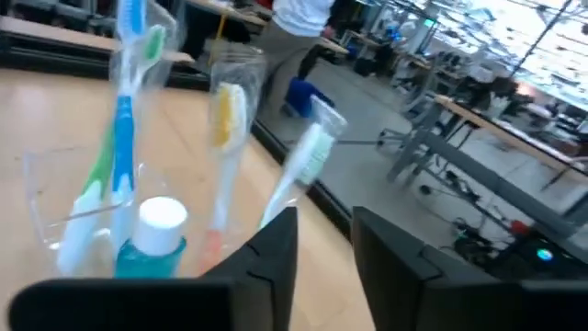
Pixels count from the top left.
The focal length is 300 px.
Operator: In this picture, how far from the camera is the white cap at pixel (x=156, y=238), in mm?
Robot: Somewhere near 144 millimeters.
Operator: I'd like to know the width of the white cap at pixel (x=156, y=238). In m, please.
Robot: Close to 0.021 meters.
